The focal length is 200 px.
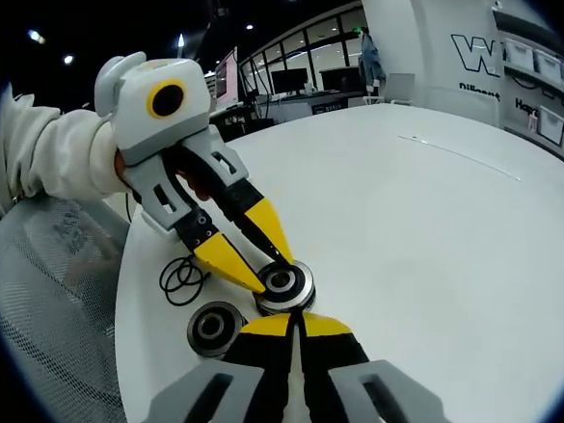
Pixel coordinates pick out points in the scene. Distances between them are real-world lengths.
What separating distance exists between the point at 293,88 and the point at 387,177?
8.767ft

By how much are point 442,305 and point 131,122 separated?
0.234 meters

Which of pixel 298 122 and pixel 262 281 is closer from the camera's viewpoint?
pixel 262 281

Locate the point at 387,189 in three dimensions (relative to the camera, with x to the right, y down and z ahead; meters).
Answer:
(0.126, -0.027, 0.222)

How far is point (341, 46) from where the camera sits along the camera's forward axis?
2728mm

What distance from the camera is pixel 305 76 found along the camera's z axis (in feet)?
7.622

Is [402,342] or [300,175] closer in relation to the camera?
[402,342]

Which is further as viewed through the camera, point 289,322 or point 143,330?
point 143,330

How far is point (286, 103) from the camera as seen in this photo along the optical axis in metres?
2.166

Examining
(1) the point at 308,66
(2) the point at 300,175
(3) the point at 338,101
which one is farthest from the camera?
(1) the point at 308,66

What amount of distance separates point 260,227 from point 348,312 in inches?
3.18

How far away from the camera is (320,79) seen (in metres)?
3.535

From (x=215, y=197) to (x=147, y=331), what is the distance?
0.135 metres

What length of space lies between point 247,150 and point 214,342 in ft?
1.512

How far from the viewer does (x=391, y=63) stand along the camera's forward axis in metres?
1.642

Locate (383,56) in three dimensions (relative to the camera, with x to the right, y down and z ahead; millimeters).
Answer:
(1174, -1867, 1678)

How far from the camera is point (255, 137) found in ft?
2.035

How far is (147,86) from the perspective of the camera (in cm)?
8.7

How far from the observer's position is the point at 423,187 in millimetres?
208

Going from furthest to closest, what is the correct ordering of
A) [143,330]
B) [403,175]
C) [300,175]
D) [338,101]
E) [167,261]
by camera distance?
1. [338,101]
2. [300,175]
3. [403,175]
4. [167,261]
5. [143,330]

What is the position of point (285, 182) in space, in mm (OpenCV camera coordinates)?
(5, -42, 291)

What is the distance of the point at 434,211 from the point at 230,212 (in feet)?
0.644

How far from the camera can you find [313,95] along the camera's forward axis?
2021 mm
